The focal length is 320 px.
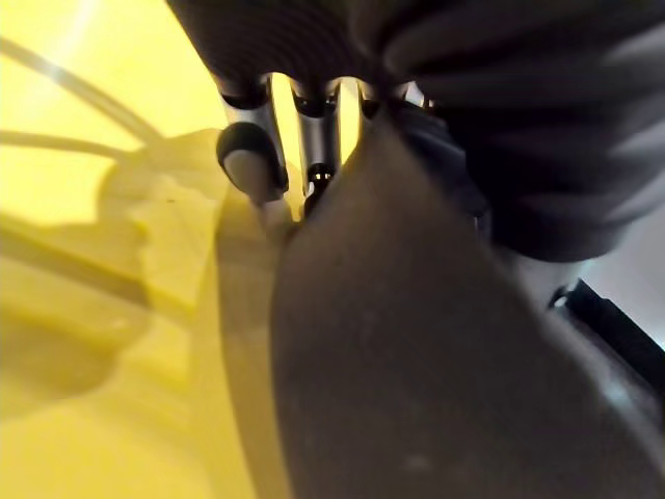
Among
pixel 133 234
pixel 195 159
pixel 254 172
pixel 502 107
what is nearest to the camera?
pixel 502 107

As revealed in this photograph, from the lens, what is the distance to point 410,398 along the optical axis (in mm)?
65

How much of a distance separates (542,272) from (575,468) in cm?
3.7

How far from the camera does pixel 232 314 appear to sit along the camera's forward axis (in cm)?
13.4

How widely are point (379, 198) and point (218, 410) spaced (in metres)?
0.133

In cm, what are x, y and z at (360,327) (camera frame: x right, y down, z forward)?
(0.5, 1.4, 7.6)

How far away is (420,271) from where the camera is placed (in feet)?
0.215

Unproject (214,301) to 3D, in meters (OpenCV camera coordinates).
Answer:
(-0.052, 0.014, 0.135)

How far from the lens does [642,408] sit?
0.212 feet

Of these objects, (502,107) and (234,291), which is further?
(234,291)

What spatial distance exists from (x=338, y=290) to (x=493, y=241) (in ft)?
0.122

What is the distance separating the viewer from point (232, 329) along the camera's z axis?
0.134m

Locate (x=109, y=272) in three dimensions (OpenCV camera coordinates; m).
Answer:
(-0.092, 0.002, 0.131)

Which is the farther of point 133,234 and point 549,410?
point 133,234

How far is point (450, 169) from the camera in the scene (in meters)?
0.064

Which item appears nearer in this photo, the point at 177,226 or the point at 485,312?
the point at 485,312

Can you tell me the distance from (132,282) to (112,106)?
9.1cm

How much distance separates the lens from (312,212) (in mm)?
105

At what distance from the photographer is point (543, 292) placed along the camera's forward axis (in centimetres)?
7.2

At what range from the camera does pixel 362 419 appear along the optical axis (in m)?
0.075

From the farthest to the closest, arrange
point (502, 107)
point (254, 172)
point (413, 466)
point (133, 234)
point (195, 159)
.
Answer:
point (195, 159)
point (133, 234)
point (254, 172)
point (413, 466)
point (502, 107)

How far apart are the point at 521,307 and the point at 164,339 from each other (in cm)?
13.6

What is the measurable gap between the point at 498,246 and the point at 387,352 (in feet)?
0.107
